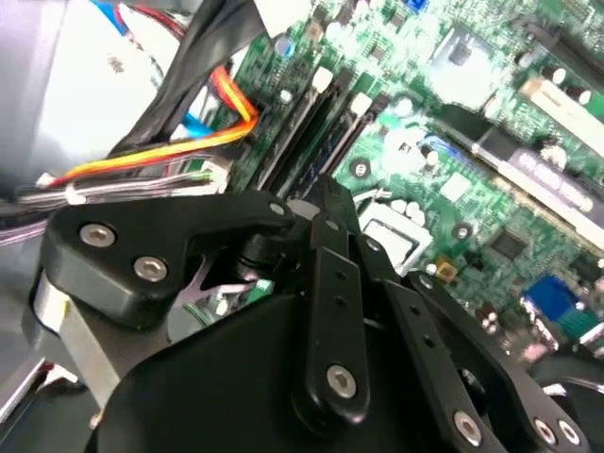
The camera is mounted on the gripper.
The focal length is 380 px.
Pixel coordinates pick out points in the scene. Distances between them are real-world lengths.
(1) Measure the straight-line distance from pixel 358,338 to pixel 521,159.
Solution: Best guess: 3.7 inches.
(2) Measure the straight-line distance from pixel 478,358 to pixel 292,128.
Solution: Best guess: 4.7 inches.
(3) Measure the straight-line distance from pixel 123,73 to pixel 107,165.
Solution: Best guess: 1.4 inches.
